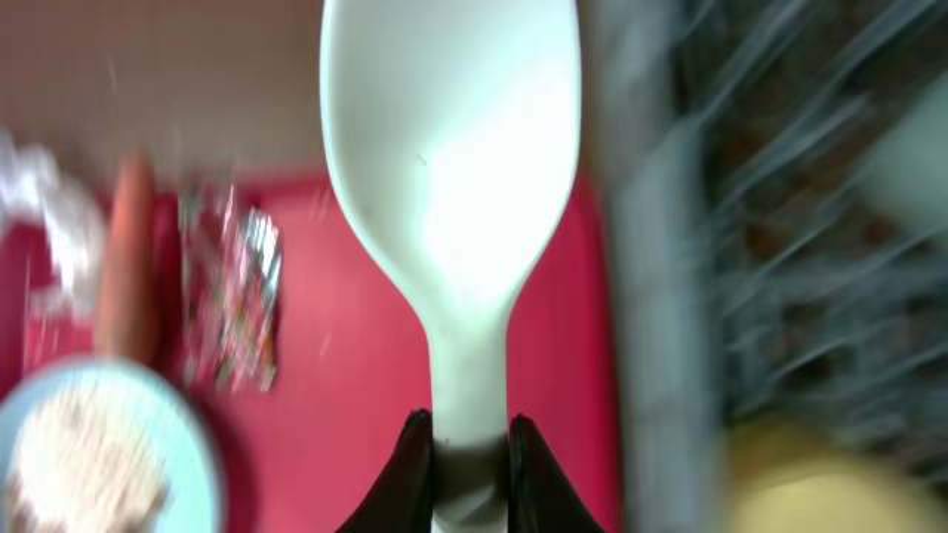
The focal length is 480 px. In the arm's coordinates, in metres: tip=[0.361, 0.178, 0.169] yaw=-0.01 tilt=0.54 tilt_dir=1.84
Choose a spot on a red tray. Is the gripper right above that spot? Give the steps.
Red tray: at (307, 436)
Going straight down, the gripper lands at: (468, 441)
Gap right in the image ≈ -0.128 m
Gap up in the image ≈ -0.050 m
Image right, in the arm's axes = (cos(yaw), sin(yaw)) = (cos(-0.01), sin(-0.01)) = (1.000, -0.010)
Image up, in the arm's axes = (-sin(yaw), cos(yaw)) = (0.010, 1.000)
Move = gap right · image right + gap up · image up = -0.128 · (1.000, -0.010) + (-0.050) · (0.010, 1.000) = (-0.129, -0.049) m
New position = tip + move = (0.361, 0.178) + (-0.129, -0.049) = (0.232, 0.129) m
Length of the move = √((-0.129)² + (-0.049)²) = 0.138 m
Lined up (within 0.02 m)? 0.138 ≥ 0.02, so no
